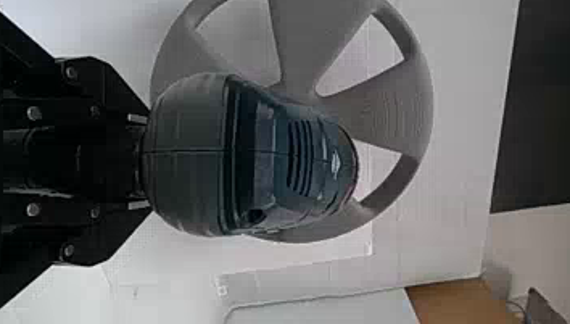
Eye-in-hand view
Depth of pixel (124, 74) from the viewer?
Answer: 41.0 cm.
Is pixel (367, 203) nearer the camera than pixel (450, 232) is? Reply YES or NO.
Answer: YES.
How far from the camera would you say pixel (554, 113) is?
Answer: 115.2 cm.
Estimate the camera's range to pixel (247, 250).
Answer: 51.0 cm.
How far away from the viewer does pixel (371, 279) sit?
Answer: 125.2 cm.
